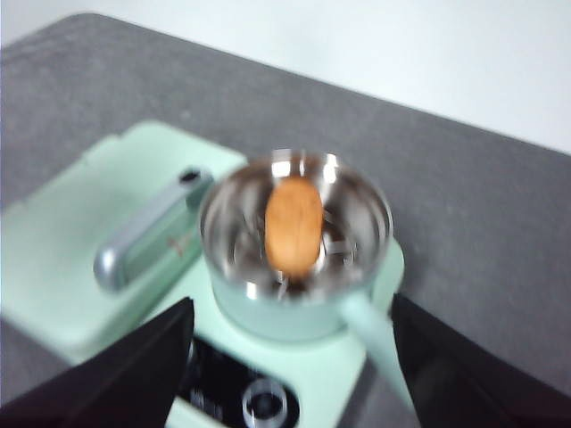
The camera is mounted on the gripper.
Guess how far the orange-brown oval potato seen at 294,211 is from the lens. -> 0.331 m
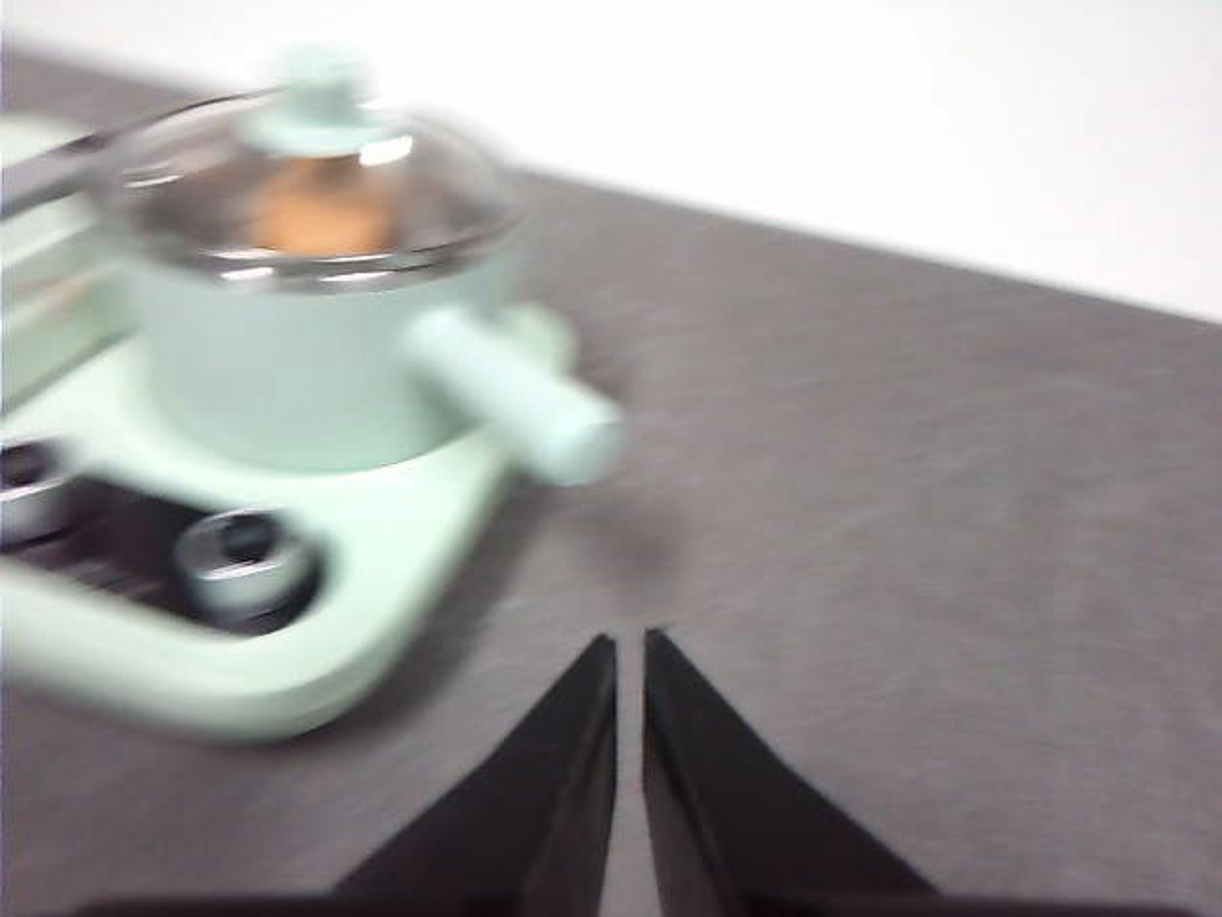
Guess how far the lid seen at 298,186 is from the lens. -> 0.332 m
